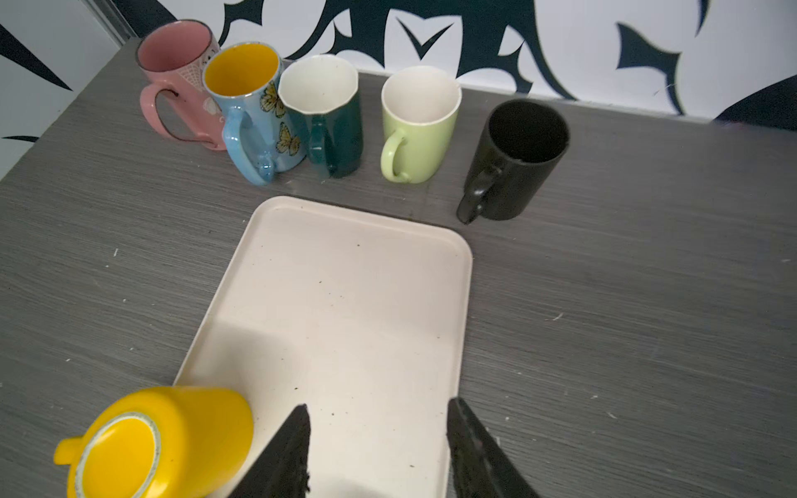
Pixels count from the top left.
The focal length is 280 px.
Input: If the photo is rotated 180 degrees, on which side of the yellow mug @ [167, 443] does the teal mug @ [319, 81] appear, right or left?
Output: left
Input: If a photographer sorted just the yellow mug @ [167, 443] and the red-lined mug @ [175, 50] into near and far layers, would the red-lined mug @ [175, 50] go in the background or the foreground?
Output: the background
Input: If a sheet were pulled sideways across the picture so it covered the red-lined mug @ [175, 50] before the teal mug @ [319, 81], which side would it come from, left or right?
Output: left
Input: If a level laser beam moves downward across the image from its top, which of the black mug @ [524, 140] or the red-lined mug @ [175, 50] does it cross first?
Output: the red-lined mug
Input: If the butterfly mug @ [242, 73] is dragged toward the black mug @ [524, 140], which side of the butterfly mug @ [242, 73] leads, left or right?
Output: right
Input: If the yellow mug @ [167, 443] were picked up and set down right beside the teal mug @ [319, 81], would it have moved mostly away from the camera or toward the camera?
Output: away from the camera
